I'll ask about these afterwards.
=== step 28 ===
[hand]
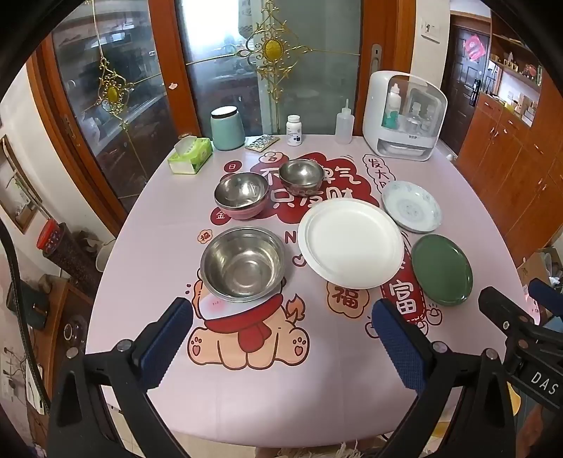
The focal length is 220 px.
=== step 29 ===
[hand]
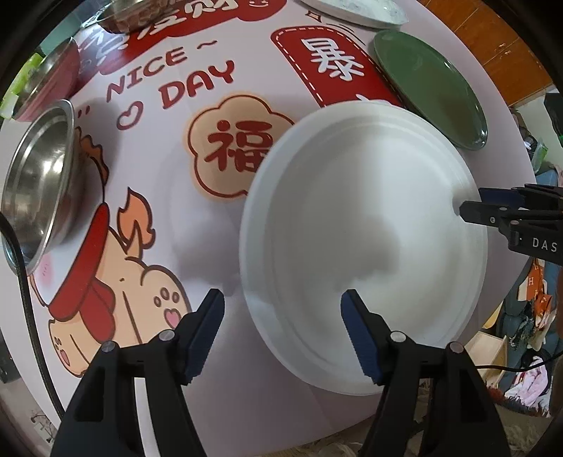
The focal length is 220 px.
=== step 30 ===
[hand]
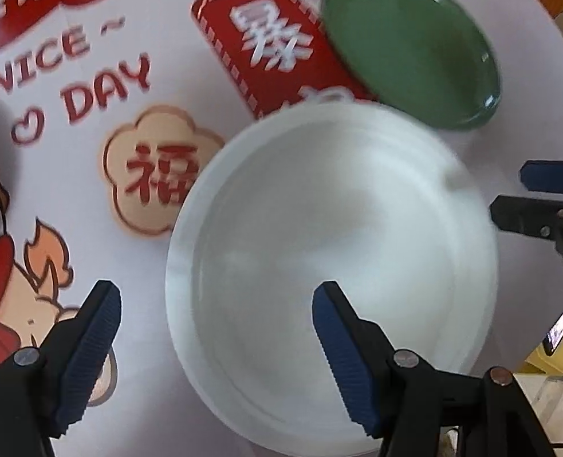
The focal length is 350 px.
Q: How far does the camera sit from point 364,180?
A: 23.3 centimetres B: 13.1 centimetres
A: A
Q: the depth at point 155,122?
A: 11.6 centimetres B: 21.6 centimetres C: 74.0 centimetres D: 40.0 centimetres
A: B
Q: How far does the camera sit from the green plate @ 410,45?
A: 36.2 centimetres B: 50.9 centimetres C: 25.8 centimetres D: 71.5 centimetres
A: C
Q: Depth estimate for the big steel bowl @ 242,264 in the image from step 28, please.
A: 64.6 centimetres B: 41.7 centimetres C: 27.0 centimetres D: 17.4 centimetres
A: B
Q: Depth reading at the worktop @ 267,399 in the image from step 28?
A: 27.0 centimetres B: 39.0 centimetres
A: A
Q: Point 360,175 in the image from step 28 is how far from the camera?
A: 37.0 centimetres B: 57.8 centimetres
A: B
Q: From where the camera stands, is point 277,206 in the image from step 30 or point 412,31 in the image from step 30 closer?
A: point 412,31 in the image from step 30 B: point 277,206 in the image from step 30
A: B
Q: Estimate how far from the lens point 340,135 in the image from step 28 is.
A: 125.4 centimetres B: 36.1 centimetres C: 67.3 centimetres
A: C
